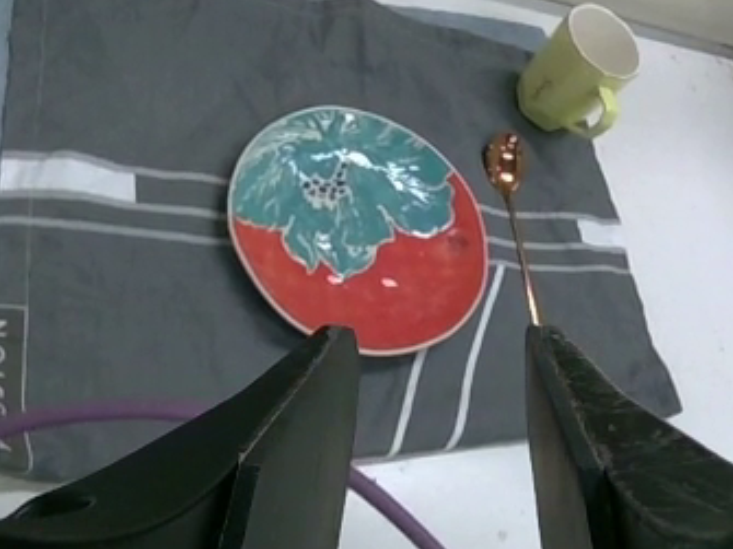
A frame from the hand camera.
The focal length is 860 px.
| nearer to lens (pixel x=526, y=228 / pixel x=143, y=322) | pixel x=143, y=322 |
| farther one between pixel x=64, y=90 and pixel x=657, y=390 | pixel x=657, y=390 |
| range to pixel x=246, y=480 (inches) | 3.3 |
| distance from camera to pixel x=25, y=226 (inches) | 23.2 |
